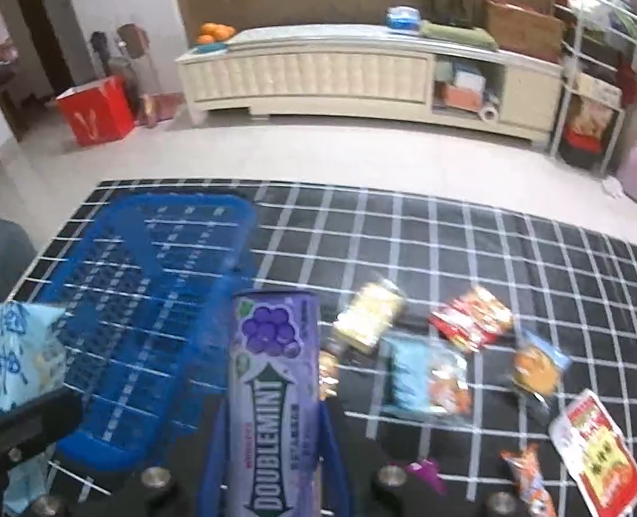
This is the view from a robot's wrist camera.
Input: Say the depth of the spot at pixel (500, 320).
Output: Approx. 15.1 inches.
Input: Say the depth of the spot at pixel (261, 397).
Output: Approx. 4.2 inches.
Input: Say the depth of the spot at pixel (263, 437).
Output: Approx. 4.0 inches.
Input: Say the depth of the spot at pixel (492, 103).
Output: Approx. 56.6 inches.
